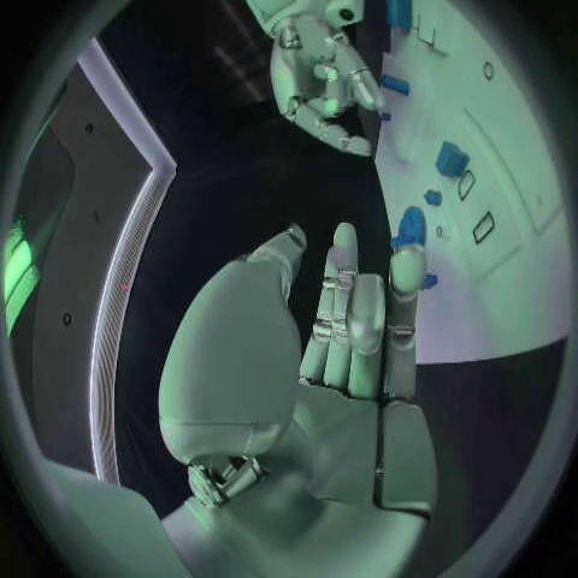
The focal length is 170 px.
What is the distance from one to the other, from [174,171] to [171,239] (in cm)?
68.8

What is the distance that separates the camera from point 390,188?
25.7cm

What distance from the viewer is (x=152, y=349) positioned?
2.159 ft

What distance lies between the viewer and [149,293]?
75.4cm

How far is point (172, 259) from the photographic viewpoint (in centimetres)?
77.5

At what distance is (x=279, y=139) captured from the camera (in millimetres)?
868

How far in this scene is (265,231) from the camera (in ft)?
2.271

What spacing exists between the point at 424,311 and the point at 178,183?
1.502m

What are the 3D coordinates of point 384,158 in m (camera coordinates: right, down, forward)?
(0.195, -0.218, 0.262)

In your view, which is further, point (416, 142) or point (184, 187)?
point (184, 187)

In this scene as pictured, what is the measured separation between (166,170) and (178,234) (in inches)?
27.27

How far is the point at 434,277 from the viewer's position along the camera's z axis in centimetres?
15.0

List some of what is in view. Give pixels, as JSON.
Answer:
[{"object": "board", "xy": [519, 158]}]

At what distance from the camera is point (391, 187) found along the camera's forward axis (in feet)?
0.825

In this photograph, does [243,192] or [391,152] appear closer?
[391,152]

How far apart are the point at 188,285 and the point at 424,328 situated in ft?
2.837

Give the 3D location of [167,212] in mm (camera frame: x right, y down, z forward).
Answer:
(-879, -439, 918)

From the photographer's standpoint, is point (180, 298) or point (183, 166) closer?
point (180, 298)
